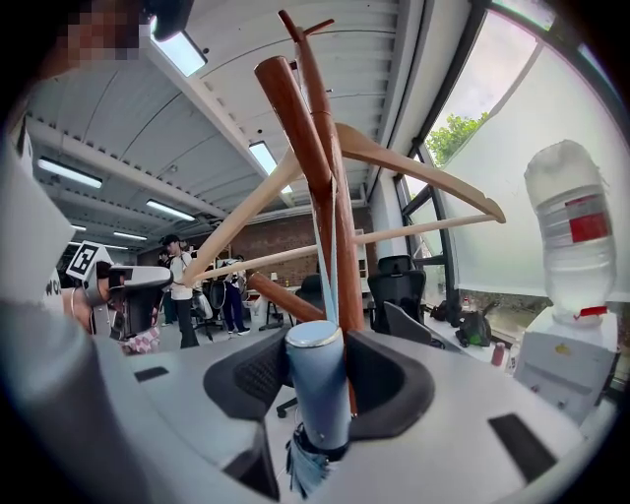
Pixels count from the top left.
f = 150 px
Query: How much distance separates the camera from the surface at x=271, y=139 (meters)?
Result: Depth: 1.703 meters.
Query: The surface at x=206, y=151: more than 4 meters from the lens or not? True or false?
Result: False.
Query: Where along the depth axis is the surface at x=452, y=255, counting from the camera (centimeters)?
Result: It's 124.2 centimeters away.
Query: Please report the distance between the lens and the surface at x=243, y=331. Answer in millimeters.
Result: Depth: 2502 millimeters.
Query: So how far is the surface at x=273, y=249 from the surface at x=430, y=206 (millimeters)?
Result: 3452 millimeters or so.
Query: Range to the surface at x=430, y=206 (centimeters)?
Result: Roughly 160.8 centimeters from the viewpoint.
